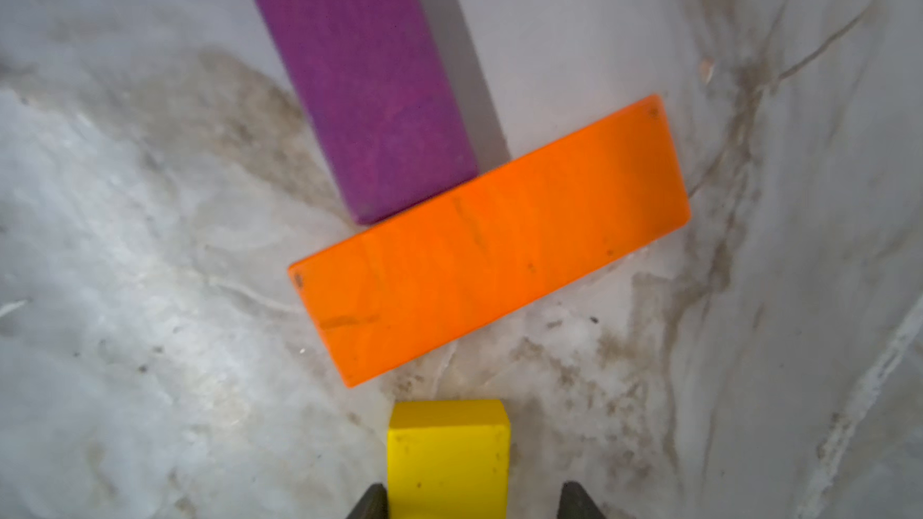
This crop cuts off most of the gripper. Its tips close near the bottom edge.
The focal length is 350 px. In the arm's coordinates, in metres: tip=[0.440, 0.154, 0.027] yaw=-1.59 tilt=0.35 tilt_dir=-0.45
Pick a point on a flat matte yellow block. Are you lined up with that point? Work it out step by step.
Flat matte yellow block: at (448, 479)
Going straight down, the gripper lands at: (478, 502)
Error right in the picture: about -0.008 m
Error up in the picture: about 0.012 m
Picture right, in the arm's axes = (cos(yaw), sin(yaw)) = (cos(-1.59), sin(-1.59)) = (-0.019, -1.000)
Picture up, in the arm's axes = (-sin(yaw), cos(yaw)) = (1.000, -0.019)
Move = error right * picture right + error up * picture up = -0.008 * (-0.019, -1.000) + 0.012 * (1.000, -0.019) = (0.012, 0.008) m
Goal = tip + move = (0.440, 0.154) + (0.012, 0.008) = (0.452, 0.162) m
Distance to move = sqrt(0.012^2 + 0.008^2) = 0.014 m
Lined up (within 0.02 m)? 0.014 < 0.02, so yes
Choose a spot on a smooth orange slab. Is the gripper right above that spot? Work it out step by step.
Smooth orange slab: at (489, 239)
Going straight down, the gripper lands at: (478, 502)
Error right in the picture: about 0.001 m
Error up in the picture: about 0.065 m
Picture right, in the arm's axes = (cos(yaw), sin(yaw)) = (cos(-1.59), sin(-1.59)) = (-0.019, -1.000)
Picture up, in the arm's axes = (-sin(yaw), cos(yaw)) = (1.000, -0.019)
Move = error right * picture right + error up * picture up = 0.001 * (-0.019, -1.000) + 0.065 * (1.000, -0.019) = (0.065, -0.002) m
Goal = tip + move = (0.440, 0.154) + (0.065, -0.002) = (0.505, 0.152) m
Distance to move = sqrt(0.065^2 + (-0.002)^2) = 0.065 m
Lined up (within 0.02 m)? 0.065 >= 0.02, so no
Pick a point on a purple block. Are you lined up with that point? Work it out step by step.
Purple block: at (372, 98)
Going straight down, the gripper lands at: (478, 502)
Error right in the picture: about -0.024 m
Error up in the picture: about 0.091 m
Picture right, in the arm's axes = (cos(yaw), sin(yaw)) = (cos(-1.59), sin(-1.59)) = (-0.019, -1.000)
Picture up, in the arm's axes = (-sin(yaw), cos(yaw)) = (1.000, -0.019)
Move = error right * picture right + error up * picture up = -0.024 * (-0.019, -1.000) + 0.091 * (1.000, -0.019) = (0.091, 0.022) m
Goal = tip + move = (0.440, 0.154) + (0.091, 0.022) = (0.531, 0.176) m
Distance to move = sqrt(0.091^2 + 0.022^2) = 0.094 m
Lined up (within 0.02 m)? 0.094 >= 0.02, so no
